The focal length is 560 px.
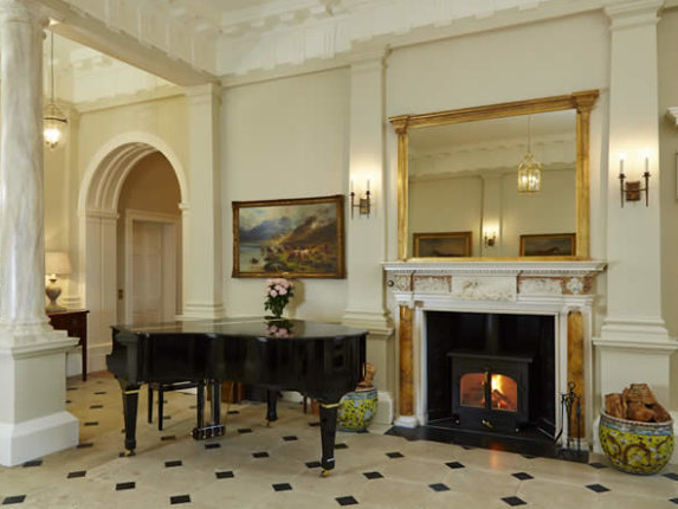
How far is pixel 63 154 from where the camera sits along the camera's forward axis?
738 centimetres

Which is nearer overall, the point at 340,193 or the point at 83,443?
the point at 83,443

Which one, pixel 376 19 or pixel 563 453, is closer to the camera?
pixel 563 453

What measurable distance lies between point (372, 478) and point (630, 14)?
13.2 ft

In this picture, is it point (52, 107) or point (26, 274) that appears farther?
point (52, 107)

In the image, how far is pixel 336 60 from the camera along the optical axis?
563 cm

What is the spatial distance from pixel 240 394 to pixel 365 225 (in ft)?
7.46

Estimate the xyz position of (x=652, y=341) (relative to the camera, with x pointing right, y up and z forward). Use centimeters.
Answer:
(237, -66, 428)

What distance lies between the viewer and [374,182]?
209 inches

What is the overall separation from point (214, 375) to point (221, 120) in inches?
134

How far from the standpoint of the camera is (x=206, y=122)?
6222mm

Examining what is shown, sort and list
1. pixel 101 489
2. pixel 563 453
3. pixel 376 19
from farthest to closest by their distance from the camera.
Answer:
pixel 376 19
pixel 563 453
pixel 101 489

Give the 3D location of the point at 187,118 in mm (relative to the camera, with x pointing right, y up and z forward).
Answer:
(-1831, 1637, 6657)

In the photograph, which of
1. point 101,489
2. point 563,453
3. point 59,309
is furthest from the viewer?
point 59,309

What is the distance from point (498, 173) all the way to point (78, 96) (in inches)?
221

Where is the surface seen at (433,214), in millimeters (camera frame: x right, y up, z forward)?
(866, 363, 5119)

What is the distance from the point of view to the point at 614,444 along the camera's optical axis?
3980mm

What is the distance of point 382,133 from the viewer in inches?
210

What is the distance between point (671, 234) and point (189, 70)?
15.7ft

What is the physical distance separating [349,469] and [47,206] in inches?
215

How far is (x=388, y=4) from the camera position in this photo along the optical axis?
17.2 ft

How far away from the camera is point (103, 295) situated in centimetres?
755

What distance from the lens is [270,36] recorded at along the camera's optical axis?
5984 millimetres
